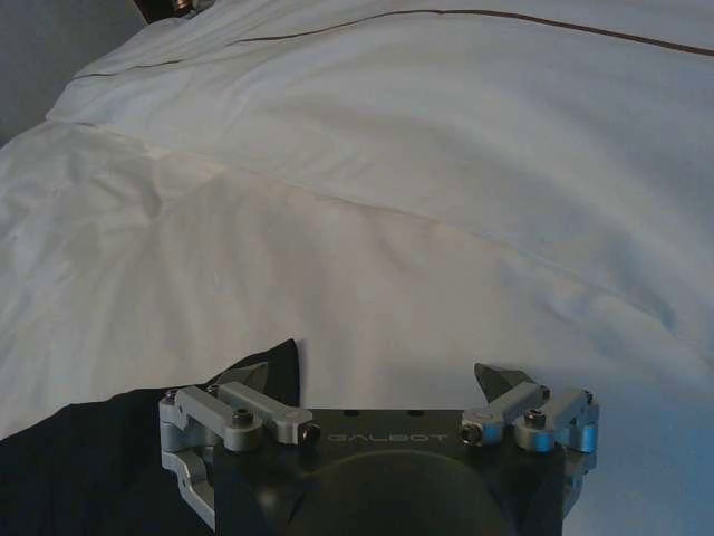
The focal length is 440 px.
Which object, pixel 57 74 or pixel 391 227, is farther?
pixel 57 74

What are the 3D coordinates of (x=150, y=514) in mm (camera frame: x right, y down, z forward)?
(-110, 132, 236)

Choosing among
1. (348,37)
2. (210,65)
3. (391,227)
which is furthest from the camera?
(210,65)

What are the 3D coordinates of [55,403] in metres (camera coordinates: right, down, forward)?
(-0.236, 0.106, 0.345)

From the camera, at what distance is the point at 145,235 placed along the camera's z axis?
0.453 meters

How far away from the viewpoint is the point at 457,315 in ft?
0.851

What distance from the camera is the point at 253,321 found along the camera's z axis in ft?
1.061

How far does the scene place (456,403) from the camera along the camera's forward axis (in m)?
0.229

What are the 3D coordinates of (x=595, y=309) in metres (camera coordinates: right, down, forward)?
(0.126, 0.020, 0.227)

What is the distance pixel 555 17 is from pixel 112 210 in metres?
0.542

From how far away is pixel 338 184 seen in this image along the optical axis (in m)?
0.352

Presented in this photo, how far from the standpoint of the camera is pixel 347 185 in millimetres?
343

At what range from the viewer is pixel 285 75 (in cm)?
43.8

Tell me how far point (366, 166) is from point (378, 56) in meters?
0.111

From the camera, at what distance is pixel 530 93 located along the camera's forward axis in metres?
0.290

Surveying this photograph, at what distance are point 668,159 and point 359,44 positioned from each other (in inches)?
10.56

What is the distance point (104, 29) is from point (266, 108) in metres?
3.245

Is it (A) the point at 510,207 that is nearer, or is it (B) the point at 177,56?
(A) the point at 510,207

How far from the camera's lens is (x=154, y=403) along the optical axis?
0.280 metres

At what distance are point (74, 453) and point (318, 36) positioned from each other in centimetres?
41.6

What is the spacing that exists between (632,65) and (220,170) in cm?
42.5

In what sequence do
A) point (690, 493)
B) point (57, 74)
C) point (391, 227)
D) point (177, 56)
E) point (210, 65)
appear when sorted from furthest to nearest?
point (57, 74)
point (177, 56)
point (210, 65)
point (391, 227)
point (690, 493)

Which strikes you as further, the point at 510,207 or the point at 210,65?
the point at 210,65
